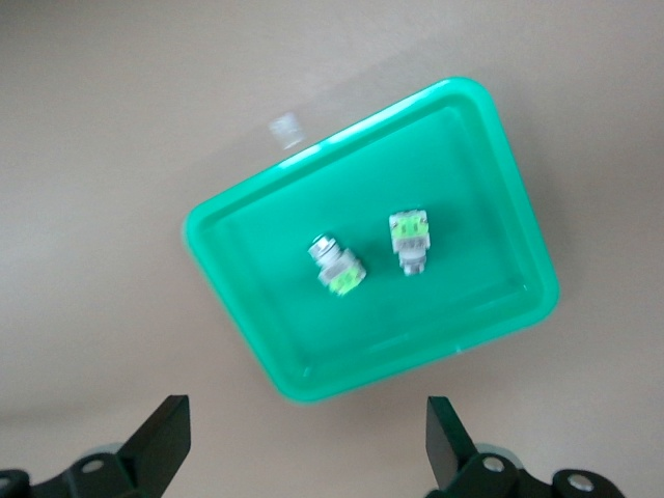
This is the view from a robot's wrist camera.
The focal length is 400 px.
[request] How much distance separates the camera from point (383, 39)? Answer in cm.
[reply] about 36.7 cm
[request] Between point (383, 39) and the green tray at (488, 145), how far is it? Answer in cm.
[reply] about 13.7 cm
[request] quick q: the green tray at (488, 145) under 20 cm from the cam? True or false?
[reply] false
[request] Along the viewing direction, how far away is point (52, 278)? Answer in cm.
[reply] about 49.5 cm
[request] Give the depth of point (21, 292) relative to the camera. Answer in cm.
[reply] about 50.7 cm
